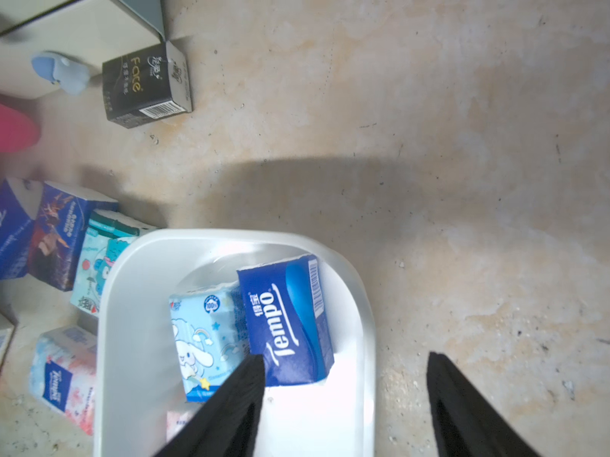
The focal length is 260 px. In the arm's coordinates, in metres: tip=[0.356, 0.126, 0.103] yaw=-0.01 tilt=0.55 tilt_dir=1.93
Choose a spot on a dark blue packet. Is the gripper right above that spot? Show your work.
Dark blue packet: at (289, 317)
Where the gripper would land: (364, 305)
Gap right in the picture ≈ -0.041 m
Gap up in the picture ≈ 0.001 m
Picture right, in the arm's axes = (cos(yaw), sin(yaw)) = (cos(-0.01), sin(-0.01)) = (1.000, -0.010)
Picture up, in the arm's axes = (-sin(yaw), cos(yaw)) = (0.010, 1.000)
Move = gap right × picture right + gap up × picture up = -0.041 × (1.000, -0.010) + 0.001 × (0.010, 1.000) = (-0.041, 0.001) m
New position = tip + move = (0.356, 0.126) + (-0.041, 0.001) = (0.315, 0.127) m
Distance to move = √((-0.041)² + 0.001²) = 0.041 m
Lined up (within 0.02 m)? 0.041 ≥ 0.02, so no
